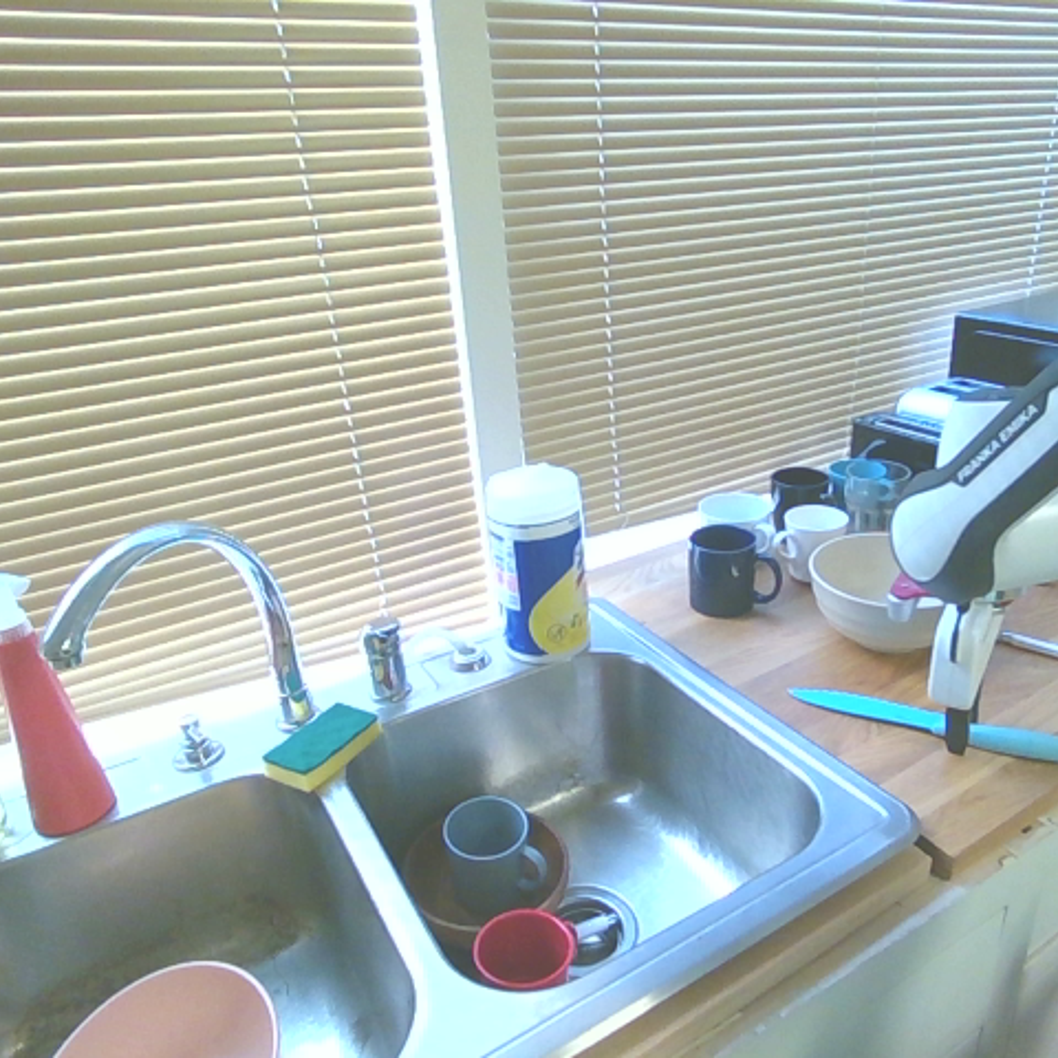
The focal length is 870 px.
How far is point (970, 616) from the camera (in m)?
0.732
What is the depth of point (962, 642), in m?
0.717
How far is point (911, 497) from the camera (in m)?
0.643
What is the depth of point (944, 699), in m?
0.738
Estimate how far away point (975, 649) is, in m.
0.714
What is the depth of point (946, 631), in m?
0.724
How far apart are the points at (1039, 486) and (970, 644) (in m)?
0.219
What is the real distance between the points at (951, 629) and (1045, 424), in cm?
23.7
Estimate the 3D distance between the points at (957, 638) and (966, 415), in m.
0.181
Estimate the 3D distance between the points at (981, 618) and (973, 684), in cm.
5.6
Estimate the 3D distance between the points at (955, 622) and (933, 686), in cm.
6.6
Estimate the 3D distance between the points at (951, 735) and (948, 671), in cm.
12.2
